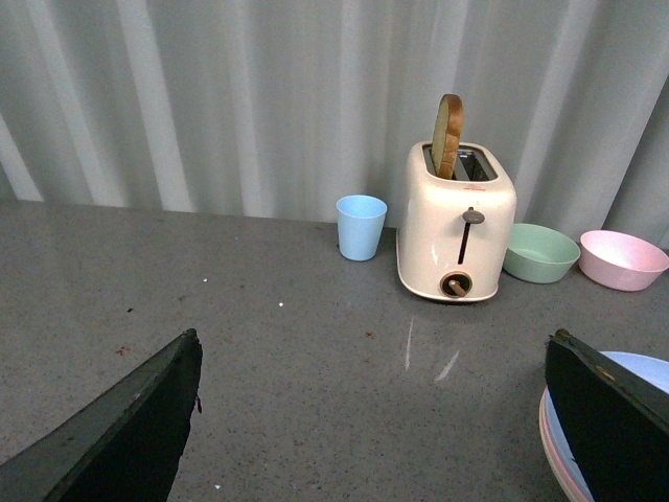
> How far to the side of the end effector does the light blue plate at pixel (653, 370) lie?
30.4 cm right
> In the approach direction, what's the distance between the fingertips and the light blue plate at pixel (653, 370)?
21.6 cm
